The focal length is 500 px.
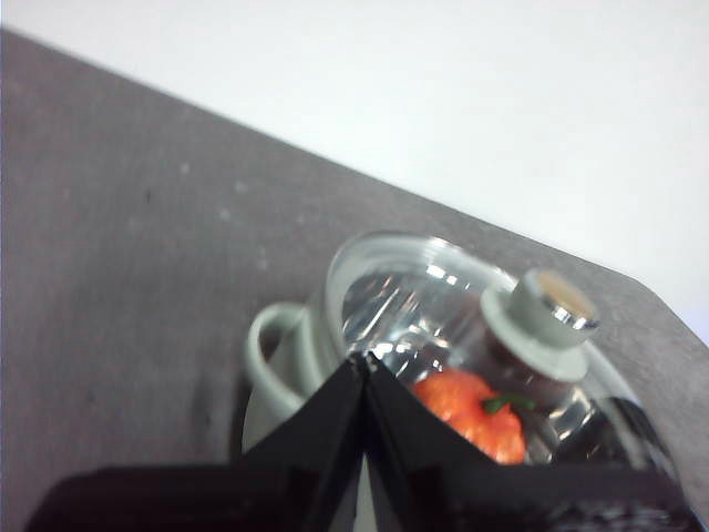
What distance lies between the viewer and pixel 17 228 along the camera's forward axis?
39.1 cm

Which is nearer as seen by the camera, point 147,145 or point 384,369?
point 384,369

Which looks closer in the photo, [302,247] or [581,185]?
[302,247]

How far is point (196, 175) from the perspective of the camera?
1.910 feet

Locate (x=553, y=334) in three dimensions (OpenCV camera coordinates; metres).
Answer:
(0.102, 0.036, 0.271)

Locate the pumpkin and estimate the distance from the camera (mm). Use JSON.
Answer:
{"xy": [471, 411], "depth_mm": 302}

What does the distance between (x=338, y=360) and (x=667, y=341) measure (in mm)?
876

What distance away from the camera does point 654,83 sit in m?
0.842

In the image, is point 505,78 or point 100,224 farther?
point 505,78

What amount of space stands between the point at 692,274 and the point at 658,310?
220 millimetres

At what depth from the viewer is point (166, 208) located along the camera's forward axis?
504mm

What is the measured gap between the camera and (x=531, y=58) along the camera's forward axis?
0.780 meters

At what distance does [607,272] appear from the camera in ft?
3.541

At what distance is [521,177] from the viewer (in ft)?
3.016

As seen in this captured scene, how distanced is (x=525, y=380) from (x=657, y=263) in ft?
3.297

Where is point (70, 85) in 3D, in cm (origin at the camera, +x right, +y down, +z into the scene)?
(-34.9, -21.6, 60.3)

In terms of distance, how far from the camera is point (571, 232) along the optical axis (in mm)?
1022

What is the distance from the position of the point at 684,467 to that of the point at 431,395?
46.6cm
